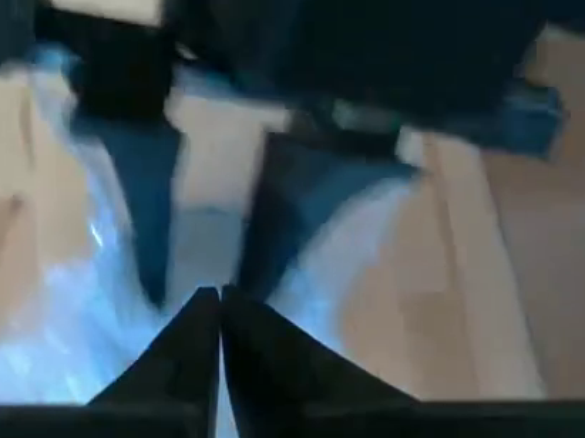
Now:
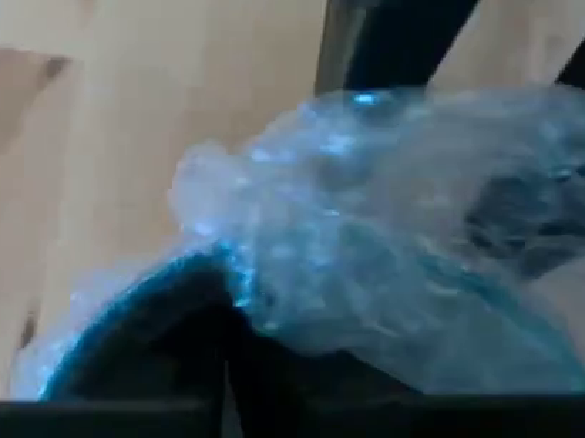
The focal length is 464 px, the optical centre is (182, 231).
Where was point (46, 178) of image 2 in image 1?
[27, 275]
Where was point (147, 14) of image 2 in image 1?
[68, 158]
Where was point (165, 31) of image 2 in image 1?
[82, 166]
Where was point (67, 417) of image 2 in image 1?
on the gripper
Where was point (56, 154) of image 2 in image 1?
[30, 258]
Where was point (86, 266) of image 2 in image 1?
[66, 325]
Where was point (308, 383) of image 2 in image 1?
on the gripper
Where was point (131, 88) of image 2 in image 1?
[69, 206]
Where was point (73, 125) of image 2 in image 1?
[37, 237]
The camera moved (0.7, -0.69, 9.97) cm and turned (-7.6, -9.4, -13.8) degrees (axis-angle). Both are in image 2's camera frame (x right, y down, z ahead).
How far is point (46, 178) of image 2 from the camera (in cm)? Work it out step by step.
Match in image 1: (27, 275)
Lens distortion: small
With the camera's turn undone = (27, 275) rotated by (7.6, 9.4, 13.8) degrees = (109, 185)
Disparity in x = 109 - 46 = 63 px
Pixels from centre = 109 - 182 = -73 px
Depth = (focal length * move right - pixels from centre * move ahead) / disparity = (464 * 0.7 - (-73) * 9.97) / 63 = (324.8 - (-727.81)) / 63 = 1052.61 / 63 = 16.7 cm
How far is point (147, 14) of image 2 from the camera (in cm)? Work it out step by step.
Match in image 1: (68, 158)
Lens distortion: small
With the camera's turn undone = (68, 158) rotated by (7.6, 9.4, 13.8) degrees = (171, 80)
Disparity in y = 80 - 14 = 66 px
Pixels from centre = 80 - 231 = -151 px
Depth = (focal length * move down - pixels from centre * move ahead) / disparity = (464 * (-0.69) - (-151) * 9.97) / 66 = (-320.16 - (-1505.47)) / 66 = 1185.31 / 66 = 18.0 cm
